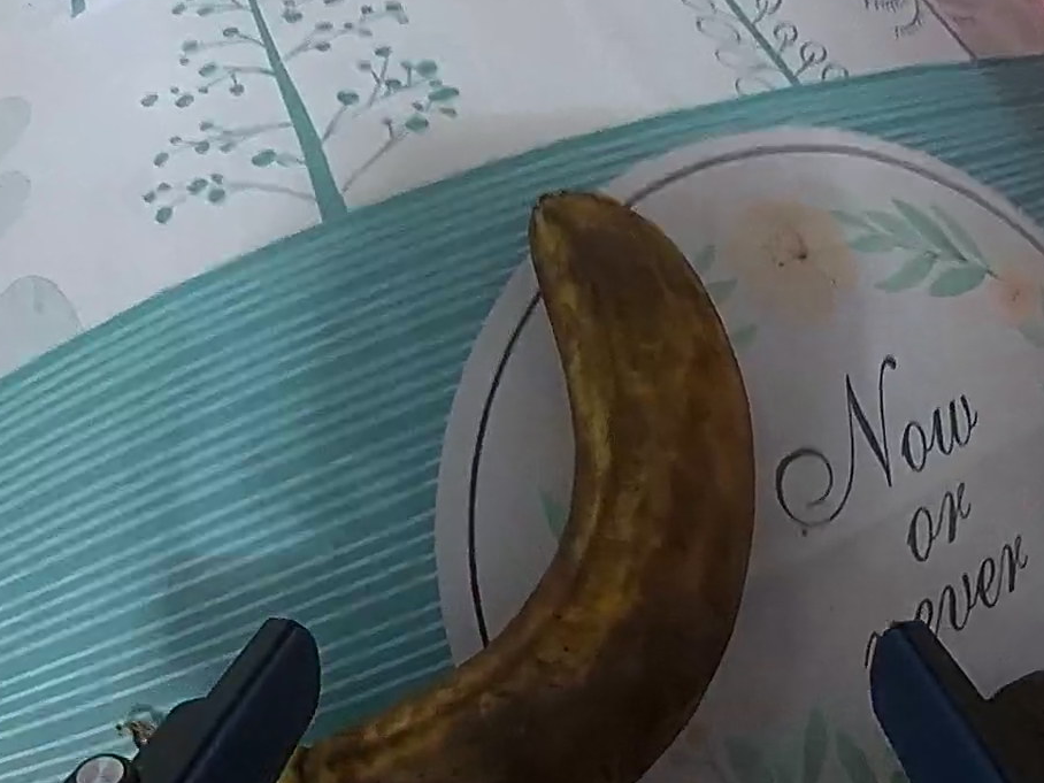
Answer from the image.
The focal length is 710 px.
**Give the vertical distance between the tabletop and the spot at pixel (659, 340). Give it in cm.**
2.7 centimetres

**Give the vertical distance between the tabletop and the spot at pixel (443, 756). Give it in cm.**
2.6 centimetres

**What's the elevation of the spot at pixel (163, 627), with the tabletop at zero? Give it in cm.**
0.0 centimetres

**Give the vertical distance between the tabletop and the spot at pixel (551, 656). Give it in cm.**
2.8 centimetres

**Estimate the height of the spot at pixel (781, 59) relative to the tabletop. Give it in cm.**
0.0 centimetres

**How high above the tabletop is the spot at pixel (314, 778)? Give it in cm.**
1.9 centimetres

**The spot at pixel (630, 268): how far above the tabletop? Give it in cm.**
2.5 centimetres

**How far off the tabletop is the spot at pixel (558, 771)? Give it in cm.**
2.7 centimetres

